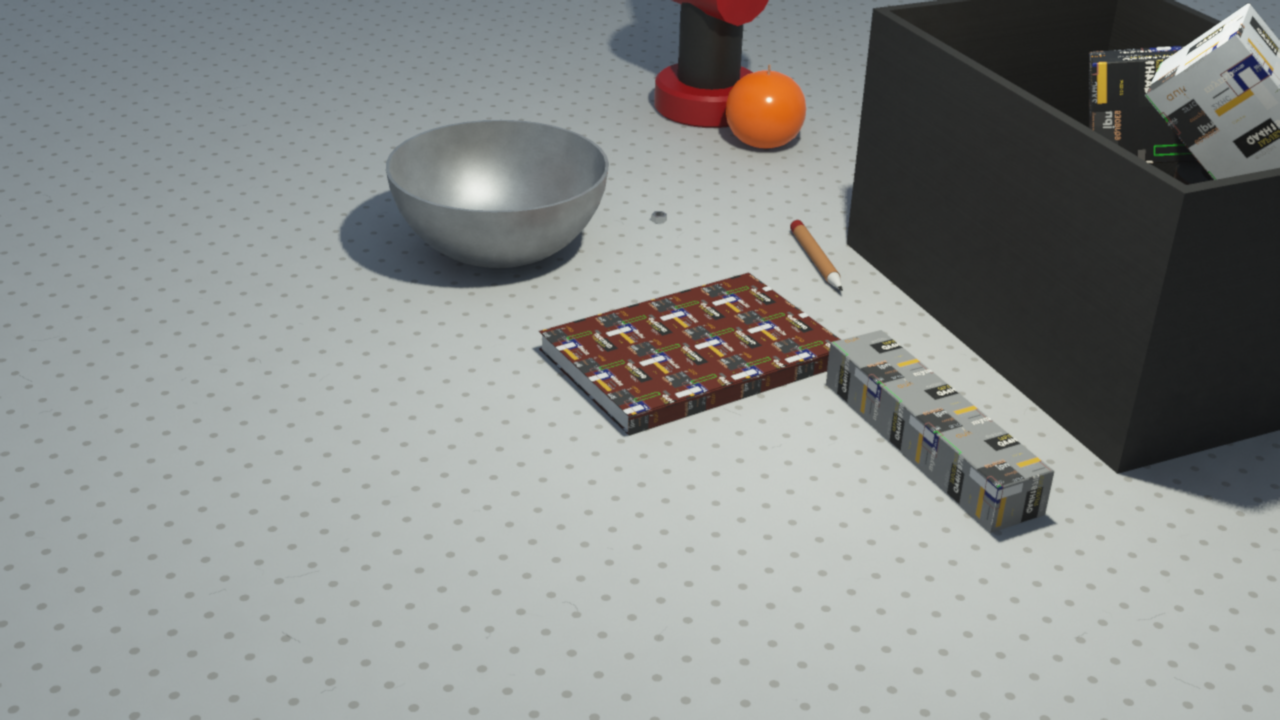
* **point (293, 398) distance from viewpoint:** 112.0 centimeters
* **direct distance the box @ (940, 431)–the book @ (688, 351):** 21.7 centimeters
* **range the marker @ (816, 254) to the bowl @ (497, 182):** 30.4 centimeters
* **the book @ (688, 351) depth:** 116.0 centimeters
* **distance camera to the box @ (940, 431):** 103.8 centimeters
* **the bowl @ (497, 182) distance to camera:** 138.5 centimeters
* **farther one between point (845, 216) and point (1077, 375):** point (845, 216)
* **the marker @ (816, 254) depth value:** 131.6 centimeters
